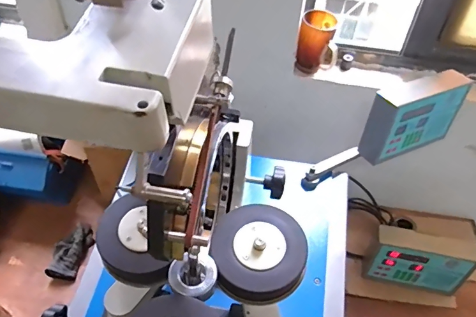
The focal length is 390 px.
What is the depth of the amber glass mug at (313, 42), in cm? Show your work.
Opposite edges: (322, 10), (306, 75)
Physical span ≈ 15.4 cm
Apparent span = √((322 - 306)² + (75 - 10)²) = 67 px
Distance from the camera = focal length × physical span / apparent span = 390 × 15.4 / 67 = 89.6 cm
